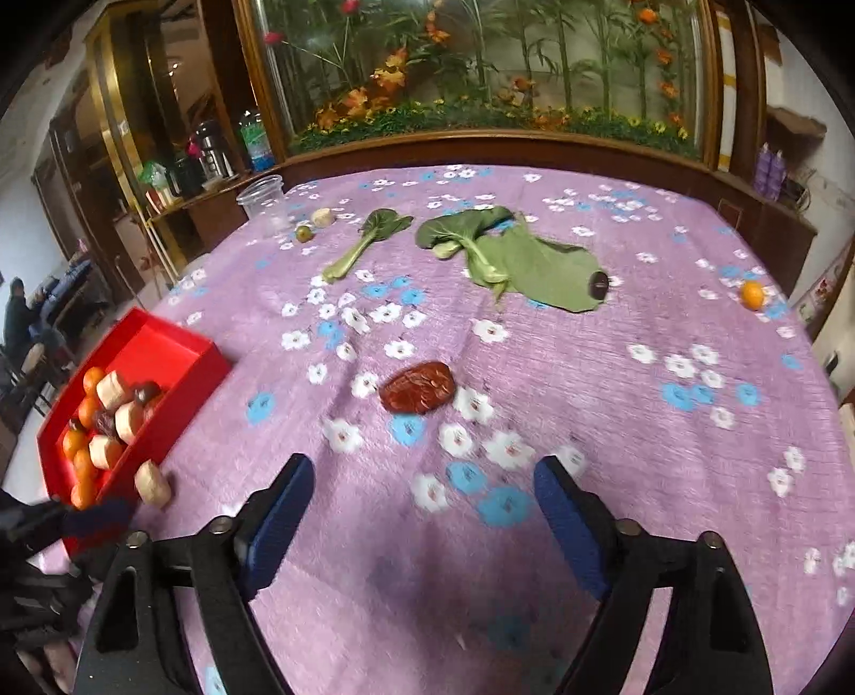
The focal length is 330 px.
**Question:** Hit the dark fruit @ x=599, y=283 sideways toward the nearest side edge of the frame. Which way is that, right or left?
**Answer:** right

**Question:** To push the dark fruit @ x=599, y=283 off the nearer of the photo's left and right edges, which side of it do I poke, right or left?
**Answer:** left

**Question:** Does the green olive-like fruit @ x=303, y=233 miss out on being the more distant of it and the wrinkled red date from the lens?
**Answer:** no

